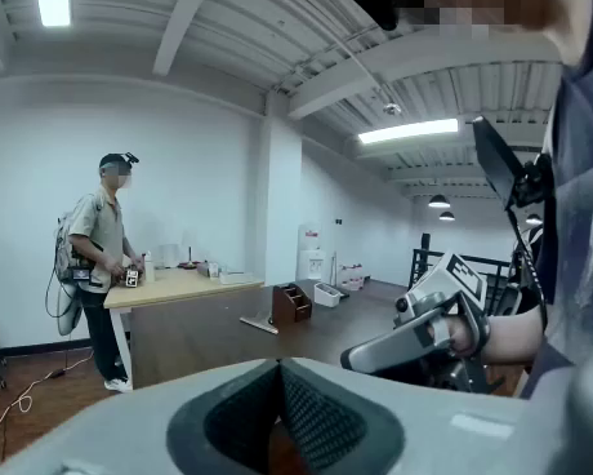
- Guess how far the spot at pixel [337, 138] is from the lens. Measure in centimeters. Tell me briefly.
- The range from the camera to the spot at pixel [337, 138] is 341.6cm.
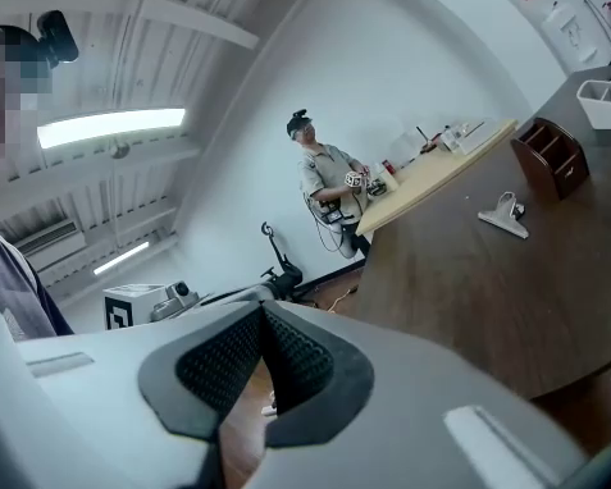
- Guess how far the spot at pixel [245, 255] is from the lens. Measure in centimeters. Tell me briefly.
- The range from the camera to the spot at pixel [245, 255] is 321.4cm.
